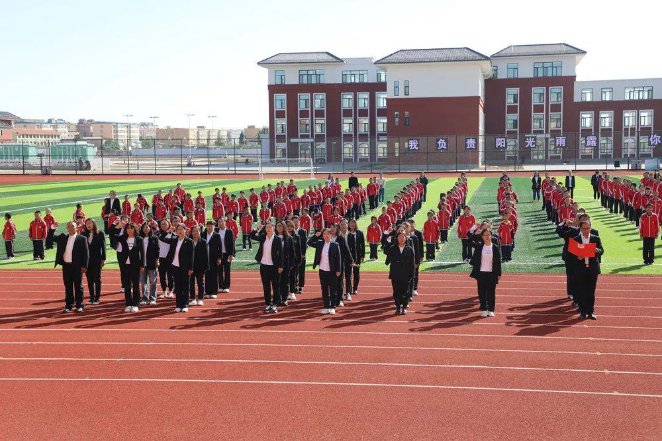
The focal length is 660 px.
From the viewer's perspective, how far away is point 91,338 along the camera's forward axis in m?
10.9

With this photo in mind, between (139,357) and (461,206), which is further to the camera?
(461,206)

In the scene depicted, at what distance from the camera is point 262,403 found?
798 centimetres

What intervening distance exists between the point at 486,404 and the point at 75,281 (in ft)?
27.9

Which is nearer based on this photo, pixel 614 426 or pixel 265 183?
pixel 614 426

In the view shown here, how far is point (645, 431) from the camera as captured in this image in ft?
23.2

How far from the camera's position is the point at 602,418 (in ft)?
24.3

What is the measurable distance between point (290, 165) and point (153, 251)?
63.4 meters

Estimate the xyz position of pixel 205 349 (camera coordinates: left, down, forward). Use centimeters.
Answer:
(194, 200, 1019)

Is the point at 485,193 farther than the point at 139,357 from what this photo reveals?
Yes

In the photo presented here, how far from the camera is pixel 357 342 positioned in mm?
10477

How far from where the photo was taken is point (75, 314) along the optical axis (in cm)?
1264

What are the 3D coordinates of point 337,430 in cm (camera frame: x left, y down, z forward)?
(-7, 229, 720)

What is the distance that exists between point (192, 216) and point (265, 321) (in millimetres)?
7001

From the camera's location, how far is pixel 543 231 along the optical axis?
23.1 m

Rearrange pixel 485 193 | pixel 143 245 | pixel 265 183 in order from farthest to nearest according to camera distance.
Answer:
pixel 265 183
pixel 485 193
pixel 143 245

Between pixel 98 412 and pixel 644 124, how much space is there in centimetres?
8236

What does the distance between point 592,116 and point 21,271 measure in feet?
244

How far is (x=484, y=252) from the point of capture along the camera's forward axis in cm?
1179

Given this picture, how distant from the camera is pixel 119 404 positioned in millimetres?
8023

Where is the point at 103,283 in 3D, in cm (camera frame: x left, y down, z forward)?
(552, 154, 1602)

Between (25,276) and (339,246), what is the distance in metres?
9.17

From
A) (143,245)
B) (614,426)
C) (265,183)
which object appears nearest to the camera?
(614,426)
